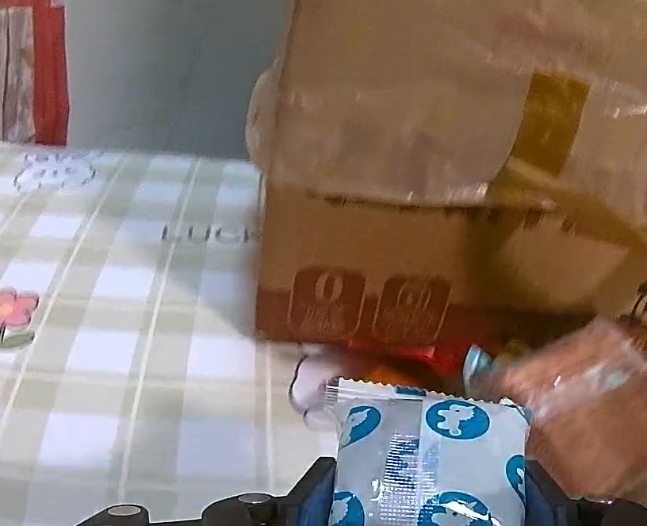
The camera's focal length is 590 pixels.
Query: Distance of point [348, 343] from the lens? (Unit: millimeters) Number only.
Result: 317
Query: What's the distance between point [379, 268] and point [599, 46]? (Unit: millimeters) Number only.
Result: 149
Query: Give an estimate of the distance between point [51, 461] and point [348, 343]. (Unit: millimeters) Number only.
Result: 165
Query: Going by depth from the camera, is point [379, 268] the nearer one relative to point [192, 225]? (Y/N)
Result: Y
